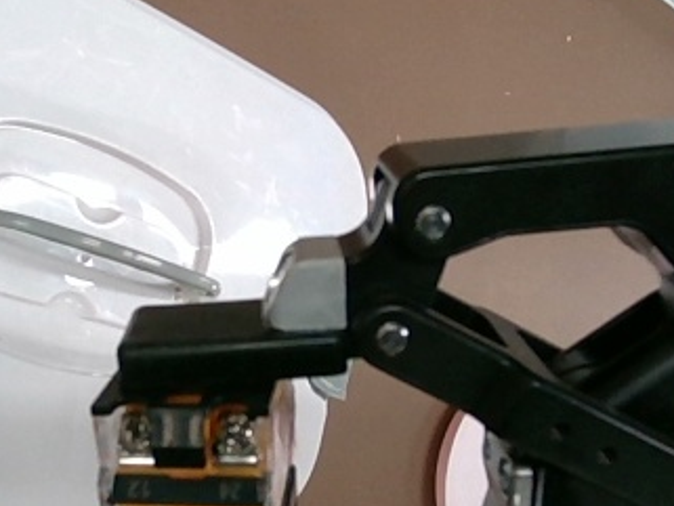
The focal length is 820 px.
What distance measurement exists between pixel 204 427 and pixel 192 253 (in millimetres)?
258

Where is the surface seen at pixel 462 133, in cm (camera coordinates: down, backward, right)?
(-10.8, -75.6, 11.2)

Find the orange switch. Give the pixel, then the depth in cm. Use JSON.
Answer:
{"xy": [198, 492], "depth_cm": 12.9}

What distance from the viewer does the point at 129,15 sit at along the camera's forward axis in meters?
0.355

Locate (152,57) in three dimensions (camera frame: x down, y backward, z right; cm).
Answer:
(-8.8, -36.3, -8.3)

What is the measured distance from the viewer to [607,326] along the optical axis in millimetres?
166

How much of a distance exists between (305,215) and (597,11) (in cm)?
61.5

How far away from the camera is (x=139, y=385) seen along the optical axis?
136 mm

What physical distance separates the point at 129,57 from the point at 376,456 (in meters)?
0.434

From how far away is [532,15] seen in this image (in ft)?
2.718

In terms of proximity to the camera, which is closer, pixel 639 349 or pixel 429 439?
pixel 639 349

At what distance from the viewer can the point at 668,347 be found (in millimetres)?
150

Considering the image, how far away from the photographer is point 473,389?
0.468ft

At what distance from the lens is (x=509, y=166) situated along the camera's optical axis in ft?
0.437

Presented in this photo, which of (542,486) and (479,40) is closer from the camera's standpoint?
(542,486)

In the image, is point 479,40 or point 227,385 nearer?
point 227,385

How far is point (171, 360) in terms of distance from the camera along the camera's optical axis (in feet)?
0.450

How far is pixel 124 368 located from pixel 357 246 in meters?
0.045
